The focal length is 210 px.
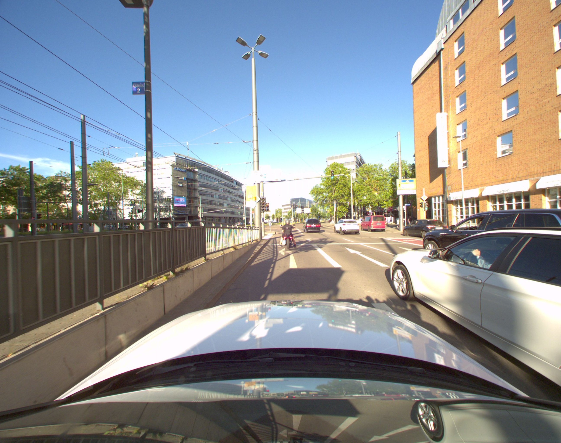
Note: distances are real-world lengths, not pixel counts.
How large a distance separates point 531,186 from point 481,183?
12.8ft

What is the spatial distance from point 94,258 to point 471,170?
26.7 metres

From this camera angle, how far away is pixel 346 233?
23.2 metres

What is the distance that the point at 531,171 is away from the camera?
14879 millimetres

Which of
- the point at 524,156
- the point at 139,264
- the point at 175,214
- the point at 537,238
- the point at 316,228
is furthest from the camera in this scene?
the point at 175,214

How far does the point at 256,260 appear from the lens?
8040mm

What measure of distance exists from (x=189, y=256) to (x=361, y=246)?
9687 mm

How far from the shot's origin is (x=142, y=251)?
2.93 meters

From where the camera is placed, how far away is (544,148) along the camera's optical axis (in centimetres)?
1412

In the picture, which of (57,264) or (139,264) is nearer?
(57,264)

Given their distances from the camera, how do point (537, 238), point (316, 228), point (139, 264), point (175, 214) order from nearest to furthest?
point (537, 238) → point (139, 264) → point (316, 228) → point (175, 214)

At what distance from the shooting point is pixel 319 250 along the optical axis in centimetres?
1032

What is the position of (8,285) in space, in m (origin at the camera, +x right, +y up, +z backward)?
(-2.00, -0.47, -1.52)

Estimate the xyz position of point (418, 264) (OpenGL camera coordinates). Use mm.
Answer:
(2210, -722, -3454)

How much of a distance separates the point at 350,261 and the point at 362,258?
40.7 inches

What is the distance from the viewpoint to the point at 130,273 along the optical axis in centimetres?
270

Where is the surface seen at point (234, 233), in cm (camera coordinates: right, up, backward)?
(-192, -52, -805)

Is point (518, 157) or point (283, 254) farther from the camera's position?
point (518, 157)

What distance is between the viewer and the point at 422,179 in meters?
26.9

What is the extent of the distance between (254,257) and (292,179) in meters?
13.5

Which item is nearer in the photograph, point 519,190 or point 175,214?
point 519,190

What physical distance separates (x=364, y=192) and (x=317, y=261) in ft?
207

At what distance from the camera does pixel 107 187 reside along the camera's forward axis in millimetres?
55605
